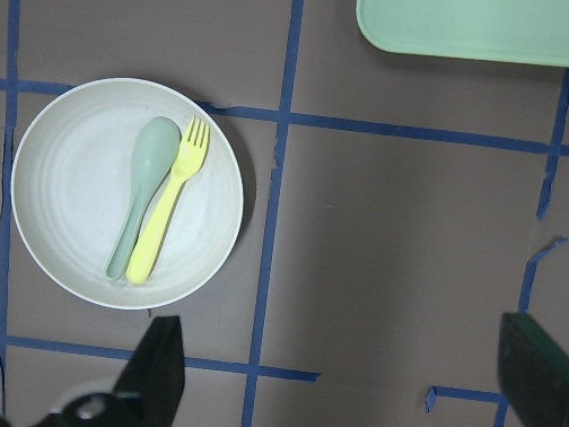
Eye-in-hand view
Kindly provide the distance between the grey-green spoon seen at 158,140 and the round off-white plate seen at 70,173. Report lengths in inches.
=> Roughly 3.4 in
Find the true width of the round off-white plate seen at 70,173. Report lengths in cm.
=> Roughly 19.5 cm
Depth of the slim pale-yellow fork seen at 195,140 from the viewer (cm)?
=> Roughly 45.6 cm
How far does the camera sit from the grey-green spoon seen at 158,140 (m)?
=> Roughly 0.453 m
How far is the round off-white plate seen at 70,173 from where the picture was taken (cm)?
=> Roughly 46.7 cm
